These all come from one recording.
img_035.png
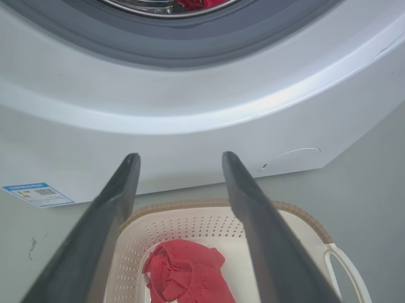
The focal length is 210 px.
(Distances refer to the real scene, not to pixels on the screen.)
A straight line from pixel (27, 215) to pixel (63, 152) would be 29.1 cm long.
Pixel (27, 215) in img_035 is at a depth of 42.0 cm.
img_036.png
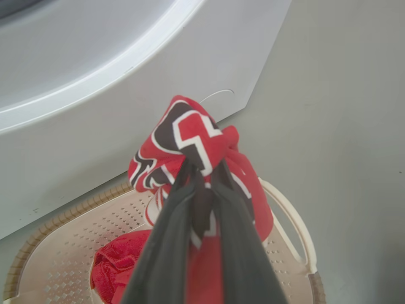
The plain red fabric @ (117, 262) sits 28.7 cm from the camera.
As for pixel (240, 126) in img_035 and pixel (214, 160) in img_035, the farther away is pixel (214, 160) in img_035.
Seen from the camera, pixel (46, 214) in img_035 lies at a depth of 42.3 cm.
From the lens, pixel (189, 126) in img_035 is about 27.1 cm away.
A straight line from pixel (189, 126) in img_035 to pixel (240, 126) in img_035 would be 6.8 cm long.
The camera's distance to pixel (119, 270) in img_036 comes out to 28.4 cm.
